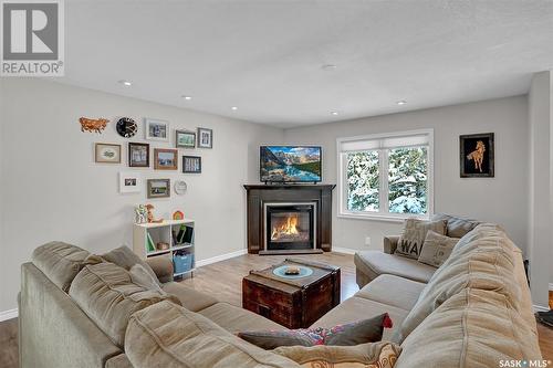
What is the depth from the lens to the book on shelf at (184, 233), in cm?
395.3
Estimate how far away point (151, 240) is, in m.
3.504
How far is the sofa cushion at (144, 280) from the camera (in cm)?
157.5
